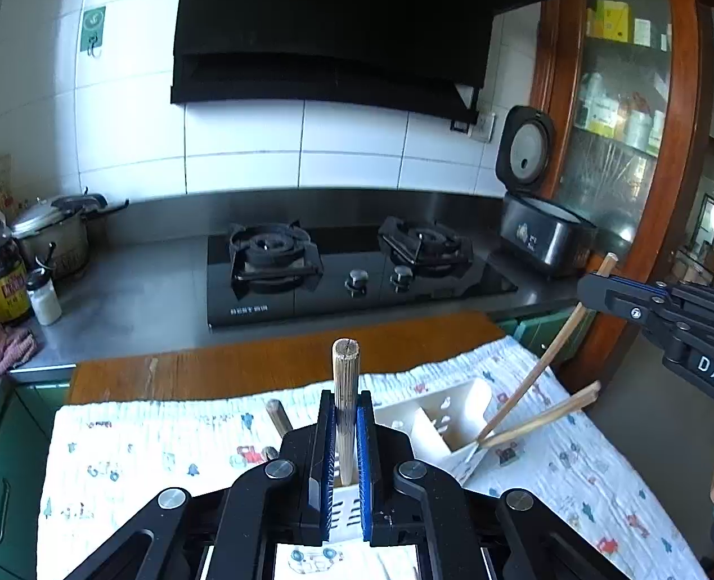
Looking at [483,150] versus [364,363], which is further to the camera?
[483,150]

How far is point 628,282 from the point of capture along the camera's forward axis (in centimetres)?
14.3

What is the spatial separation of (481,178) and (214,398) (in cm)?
116.6

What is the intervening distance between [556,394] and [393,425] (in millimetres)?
374

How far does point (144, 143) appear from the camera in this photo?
74.6cm

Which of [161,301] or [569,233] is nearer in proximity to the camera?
[161,301]

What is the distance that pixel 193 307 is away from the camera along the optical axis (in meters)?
0.621

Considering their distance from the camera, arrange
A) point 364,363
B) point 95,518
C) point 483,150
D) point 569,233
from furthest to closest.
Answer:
1. point 483,150
2. point 569,233
3. point 364,363
4. point 95,518

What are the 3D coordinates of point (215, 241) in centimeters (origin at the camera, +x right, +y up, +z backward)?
(-38.0, 13.7, -88.0)

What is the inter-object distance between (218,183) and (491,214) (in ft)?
3.250

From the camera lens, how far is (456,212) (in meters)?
1.208

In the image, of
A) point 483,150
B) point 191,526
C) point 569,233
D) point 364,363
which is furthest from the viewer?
point 483,150

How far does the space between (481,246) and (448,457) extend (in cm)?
94.3

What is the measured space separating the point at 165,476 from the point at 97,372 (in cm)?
23.6

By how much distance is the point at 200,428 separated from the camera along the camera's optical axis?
0.378m

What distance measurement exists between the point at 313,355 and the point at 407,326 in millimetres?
195

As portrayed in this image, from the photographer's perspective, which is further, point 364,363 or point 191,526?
point 364,363

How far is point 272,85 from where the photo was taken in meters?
0.755

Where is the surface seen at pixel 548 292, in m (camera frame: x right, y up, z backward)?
(0.536, 0.000, -0.868)

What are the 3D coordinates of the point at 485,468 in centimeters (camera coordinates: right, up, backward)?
(16.3, -22.0, -37.1)

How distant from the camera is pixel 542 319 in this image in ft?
2.681

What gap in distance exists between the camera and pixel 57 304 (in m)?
0.519

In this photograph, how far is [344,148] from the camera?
3.196ft
